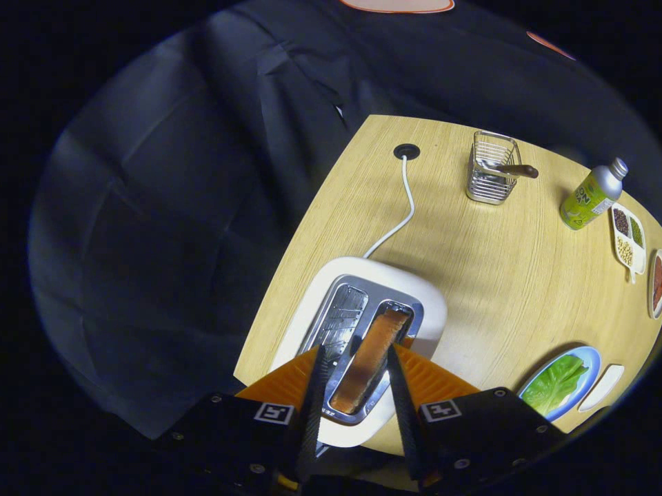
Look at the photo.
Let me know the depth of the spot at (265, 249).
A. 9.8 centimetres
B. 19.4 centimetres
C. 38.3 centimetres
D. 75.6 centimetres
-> D. 75.6 centimetres
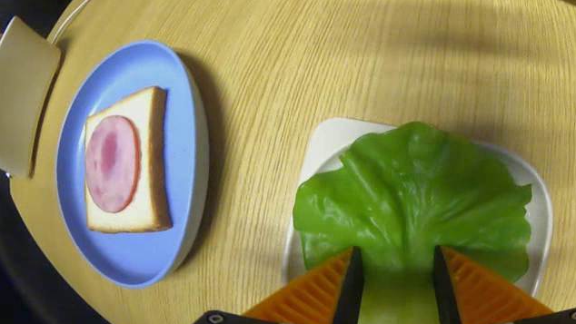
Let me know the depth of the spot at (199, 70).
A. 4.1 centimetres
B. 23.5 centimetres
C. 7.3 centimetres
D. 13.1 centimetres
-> B. 23.5 centimetres
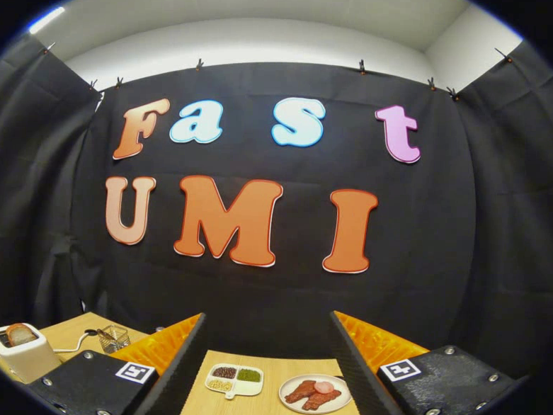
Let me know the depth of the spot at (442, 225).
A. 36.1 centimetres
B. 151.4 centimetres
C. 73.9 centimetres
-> C. 73.9 centimetres
